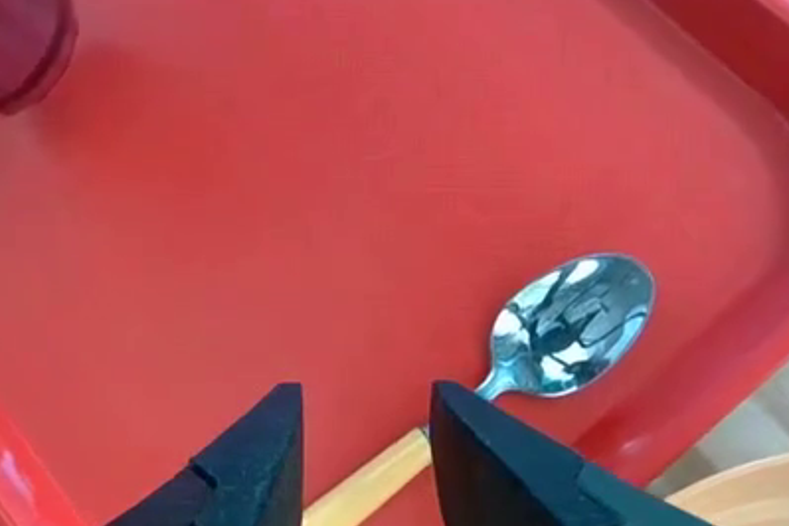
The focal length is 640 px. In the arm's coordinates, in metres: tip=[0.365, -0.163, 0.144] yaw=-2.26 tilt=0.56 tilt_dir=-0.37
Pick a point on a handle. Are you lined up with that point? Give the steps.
Handle: at (360, 489)
Going straight down, the gripper lands at: (407, 408)
Error right in the picture ≈ -0.018 m
Error up in the picture ≈ -0.032 m
Picture right, in the arm's axes = (cos(yaw), sin(yaw)) = (cos(-2.26), sin(-2.26)) = (-0.636, -0.772)
Picture up, in the arm's axes = (-sin(yaw), cos(yaw)) = (0.772, -0.636)
Move = error right × picture right + error up × picture up = -0.018 × (-0.636, -0.772) + (-0.032) × (0.772, -0.636) = (-0.013, 0.034) m
Goal = tip + move = (0.365, -0.163) + (-0.013, 0.034) = (0.352, -0.129) m
Length of the move = √((-0.013)² + 0.034²) = 0.036 m
Lined up (within 0.02 m)? 0.036 ≥ 0.02, so no
